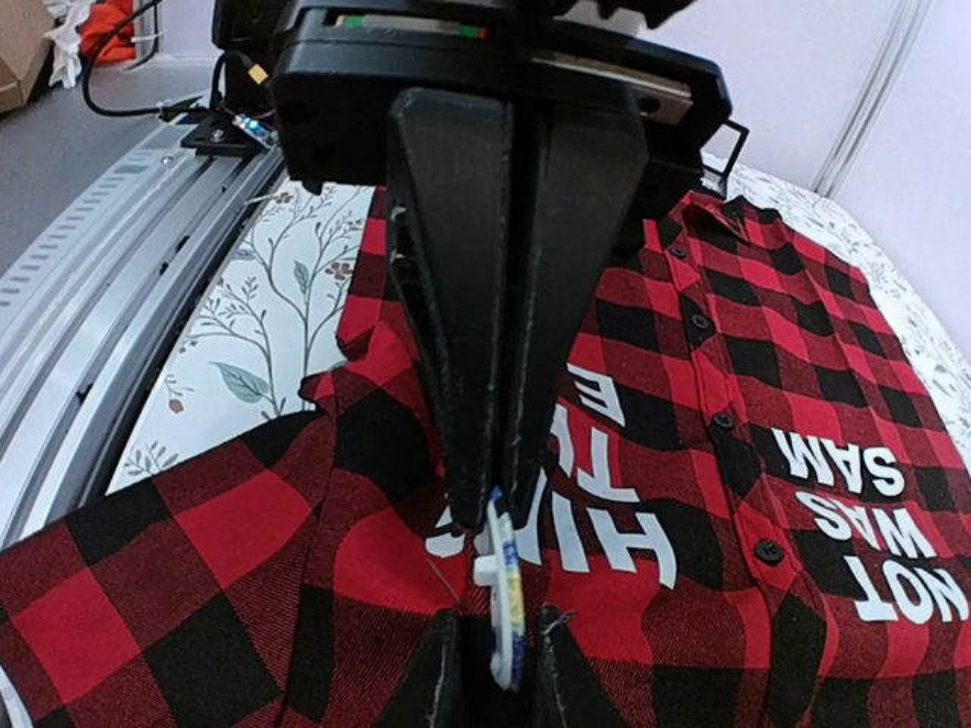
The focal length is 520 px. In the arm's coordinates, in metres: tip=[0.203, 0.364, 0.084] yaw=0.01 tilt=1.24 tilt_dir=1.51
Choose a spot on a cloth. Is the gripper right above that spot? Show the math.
Cloth: pixel (747, 542)
Spot straight below the gripper: (495, 625)
Gap right in the image ≈ 0.115 m
Gap up in the image ≈ 0.047 m
Image right, in the arm's axes = (cos(yaw), sin(yaw)) = (cos(0.01), sin(0.01)) = (1.000, 0.010)
Image up, in the arm's axes = (-sin(yaw), cos(yaw)) = (-0.010, 1.000)
Move = gap right * image right + gap up * image up = 0.115 * (1.000, 0.010) + 0.047 * (-0.010, 1.000) = (0.115, 0.048) m
Goal = tip + move = (0.203, 0.364) + (0.115, 0.048) = (0.318, 0.412) m
Length of the move = sqrt(0.115^2 + 0.048^2) = 0.125 m
Lined up (within 0.02 m)? 0.125 >= 0.02, so no
